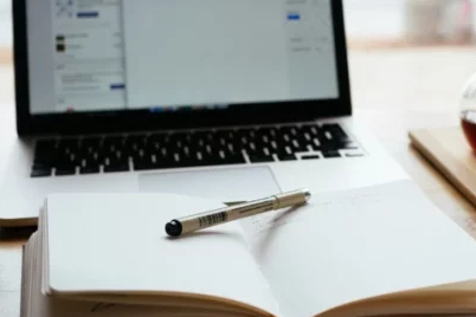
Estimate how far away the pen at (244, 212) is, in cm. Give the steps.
Edge pixels: (165, 230), (310, 193)
Real size across the line of sight ≈ 13.0 cm
Apparent size = sqrt((310 - 165)^2 + (230 - 193)^2) = 150 px
Focal length ≈ 880 px
Depth = focal length * real size / apparent size = 880 * 13.0 / 150 = 76.3 cm
